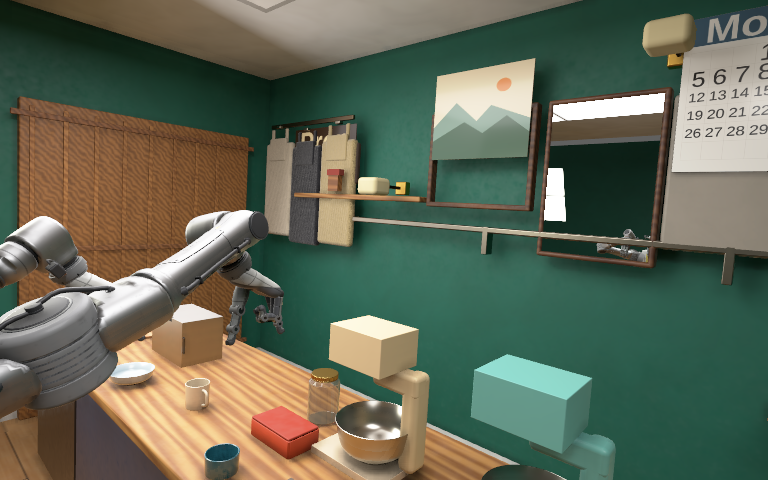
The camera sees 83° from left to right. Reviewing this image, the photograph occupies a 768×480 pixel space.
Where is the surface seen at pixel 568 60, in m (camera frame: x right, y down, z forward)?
(1.102, -1.072, 2.595)

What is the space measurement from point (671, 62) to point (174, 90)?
3.740 metres

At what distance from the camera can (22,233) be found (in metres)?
0.775

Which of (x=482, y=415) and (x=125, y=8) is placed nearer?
(x=482, y=415)

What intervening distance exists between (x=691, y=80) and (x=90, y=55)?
4.029 m

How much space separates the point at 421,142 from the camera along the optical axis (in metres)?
3.314

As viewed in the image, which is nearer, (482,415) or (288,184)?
(482,415)

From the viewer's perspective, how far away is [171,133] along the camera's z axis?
12.534 feet

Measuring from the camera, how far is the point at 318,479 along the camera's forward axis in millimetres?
1296

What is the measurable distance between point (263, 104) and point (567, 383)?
4305 mm

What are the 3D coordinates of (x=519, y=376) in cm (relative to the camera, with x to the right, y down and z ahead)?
(32.0, 32.2, 102.6)

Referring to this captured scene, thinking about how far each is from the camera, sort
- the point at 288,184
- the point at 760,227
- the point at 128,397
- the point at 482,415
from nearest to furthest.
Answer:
the point at 482,415 → the point at 128,397 → the point at 760,227 → the point at 288,184

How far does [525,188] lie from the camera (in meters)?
2.780

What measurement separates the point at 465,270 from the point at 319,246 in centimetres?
158.1

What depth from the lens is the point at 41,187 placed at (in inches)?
124.88

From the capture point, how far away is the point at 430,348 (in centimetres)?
328.4

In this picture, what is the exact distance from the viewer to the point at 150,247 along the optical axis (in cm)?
375.7

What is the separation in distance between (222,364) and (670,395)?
2.315 m

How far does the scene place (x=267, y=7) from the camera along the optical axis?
2.853 metres

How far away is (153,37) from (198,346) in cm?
277.6

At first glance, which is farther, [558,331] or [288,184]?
[288,184]

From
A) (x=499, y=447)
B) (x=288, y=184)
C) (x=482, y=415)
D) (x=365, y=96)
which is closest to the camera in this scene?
(x=482, y=415)

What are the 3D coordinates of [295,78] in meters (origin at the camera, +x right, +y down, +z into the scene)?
(-0.879, -1.604, 4.315)
